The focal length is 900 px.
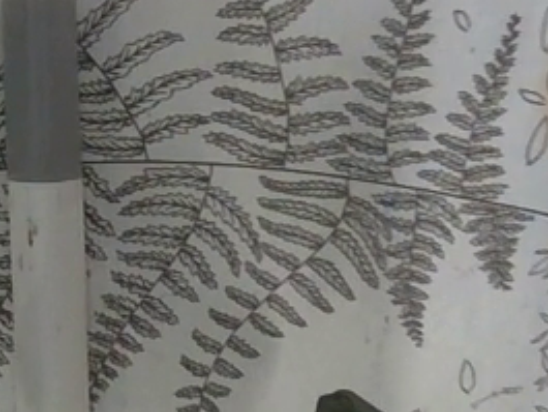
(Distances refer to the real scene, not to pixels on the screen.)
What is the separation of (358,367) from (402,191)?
34 millimetres

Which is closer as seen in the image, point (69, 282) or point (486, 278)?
point (69, 282)

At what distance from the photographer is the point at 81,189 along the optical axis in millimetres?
156

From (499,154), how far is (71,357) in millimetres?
86

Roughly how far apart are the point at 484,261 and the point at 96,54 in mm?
81

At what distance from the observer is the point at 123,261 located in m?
0.16

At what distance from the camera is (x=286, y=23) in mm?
161

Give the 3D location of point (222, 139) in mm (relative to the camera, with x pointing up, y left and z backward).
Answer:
(12, 9, -161)

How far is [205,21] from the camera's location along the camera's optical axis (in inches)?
6.22

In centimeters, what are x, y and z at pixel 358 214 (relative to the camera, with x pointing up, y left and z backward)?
(-0.2, -1.5, -16.7)

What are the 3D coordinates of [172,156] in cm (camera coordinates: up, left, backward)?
(0.9, 1.8, -15.9)

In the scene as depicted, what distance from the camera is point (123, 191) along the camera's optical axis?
15.8cm

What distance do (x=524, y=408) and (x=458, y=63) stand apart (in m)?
0.07

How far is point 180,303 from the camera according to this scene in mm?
162

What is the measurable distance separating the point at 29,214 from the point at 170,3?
43mm

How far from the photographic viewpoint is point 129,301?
0.526ft

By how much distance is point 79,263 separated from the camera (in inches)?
6.05

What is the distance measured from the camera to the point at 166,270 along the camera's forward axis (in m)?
0.16

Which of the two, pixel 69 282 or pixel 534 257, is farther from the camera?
pixel 534 257
